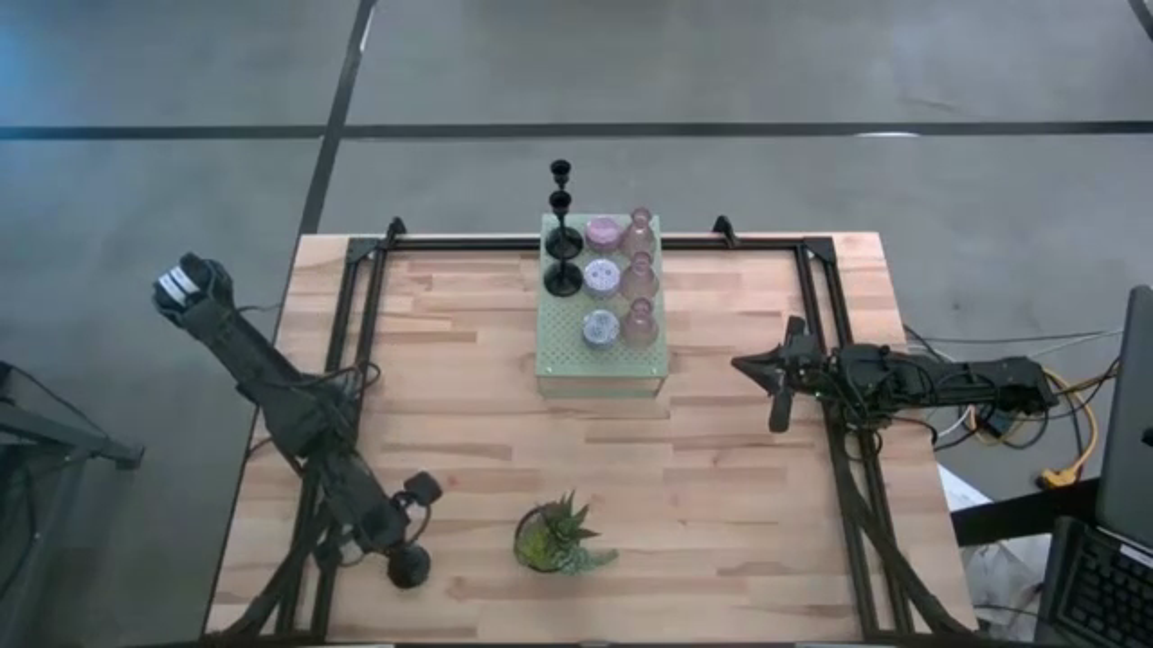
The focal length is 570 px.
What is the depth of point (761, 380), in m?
0.92
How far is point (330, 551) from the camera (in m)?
0.74
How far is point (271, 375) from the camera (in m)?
0.72
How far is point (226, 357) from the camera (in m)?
0.71
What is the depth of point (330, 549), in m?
0.74
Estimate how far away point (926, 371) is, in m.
0.84
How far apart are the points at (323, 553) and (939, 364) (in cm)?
90.2
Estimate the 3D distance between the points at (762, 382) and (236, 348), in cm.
75.1
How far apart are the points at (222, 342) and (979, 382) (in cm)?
103.9
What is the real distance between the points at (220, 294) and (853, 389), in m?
0.86
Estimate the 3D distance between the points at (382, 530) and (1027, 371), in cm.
93.7
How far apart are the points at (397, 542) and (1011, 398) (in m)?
0.95
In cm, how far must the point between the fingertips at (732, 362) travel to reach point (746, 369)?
2.8
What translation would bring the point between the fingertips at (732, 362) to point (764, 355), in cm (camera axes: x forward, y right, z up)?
-2.0, 4.6, 1.3
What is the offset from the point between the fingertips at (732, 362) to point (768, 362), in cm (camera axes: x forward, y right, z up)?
-2.2, 5.1, 0.1
